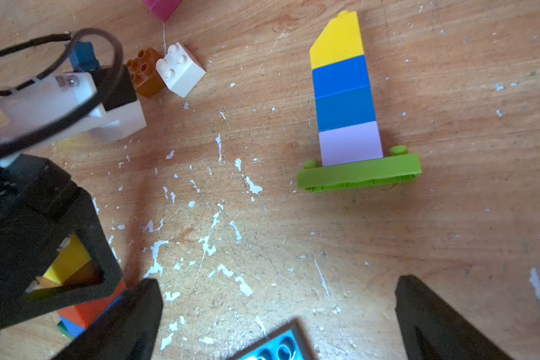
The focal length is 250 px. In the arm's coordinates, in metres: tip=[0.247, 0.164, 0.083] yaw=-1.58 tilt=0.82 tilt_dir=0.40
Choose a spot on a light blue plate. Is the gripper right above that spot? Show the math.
Light blue plate: pixel (268, 355)
Spot straight below the gripper: (322, 263)
Gap right in the image ≈ -0.032 m
Gap up in the image ≈ -0.048 m
Image right, in the arm's axes = (cos(yaw), sin(yaw)) = (cos(-1.58), sin(-1.58)) = (-0.009, -1.000)
Image up, in the arm's axes = (-sin(yaw), cos(yaw)) = (1.000, -0.009)
Move = gap right × image right + gap up × image up = -0.032 × (-0.009, -1.000) + (-0.048) × (1.000, -0.009) = (-0.048, 0.032) m
New position = tip + move = (0.247, 0.164) + (-0.048, 0.032) = (0.199, 0.196) m
Length of the move = √((-0.048)² + 0.032²) = 0.058 m
Lined up (within 0.02 m)? 0.058 ≥ 0.02, so no
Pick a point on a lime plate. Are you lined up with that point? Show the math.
Lime plate: pixel (358, 174)
Spot straight below the gripper: (322, 263)
Gap right in the image ≈ 0.029 m
Gap up in the image ≈ 0.047 m
Image right, in the arm's axes = (cos(yaw), sin(yaw)) = (cos(-1.58), sin(-1.58)) = (-0.009, -1.000)
Image up, in the arm's axes = (-sin(yaw), cos(yaw)) = (1.000, -0.009)
Move = gap right × image right + gap up × image up = 0.029 × (-0.009, -1.000) + 0.047 × (1.000, -0.009) = (0.047, -0.029) m
New position = tip + move = (0.247, 0.164) + (0.047, -0.029) = (0.294, 0.135) m
Length of the move = √(0.047² + (-0.029)²) = 0.055 m
Lined up (within 0.02 m)? 0.055 ≥ 0.02, so no
